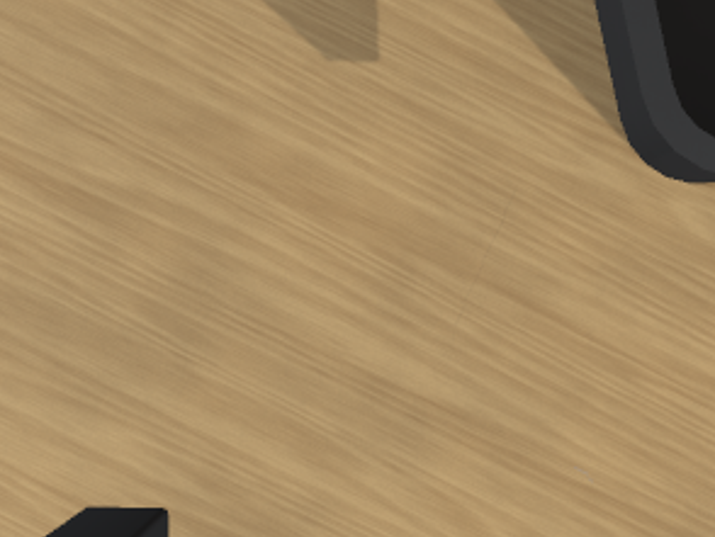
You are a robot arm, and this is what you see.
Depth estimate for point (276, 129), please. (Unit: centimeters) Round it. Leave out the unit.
24
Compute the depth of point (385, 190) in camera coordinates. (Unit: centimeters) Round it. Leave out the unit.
24
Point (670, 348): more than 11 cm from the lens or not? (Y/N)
Y
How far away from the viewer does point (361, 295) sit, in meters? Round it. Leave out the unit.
0.24
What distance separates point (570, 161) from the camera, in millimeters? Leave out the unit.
230
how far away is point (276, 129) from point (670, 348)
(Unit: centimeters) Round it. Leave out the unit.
11
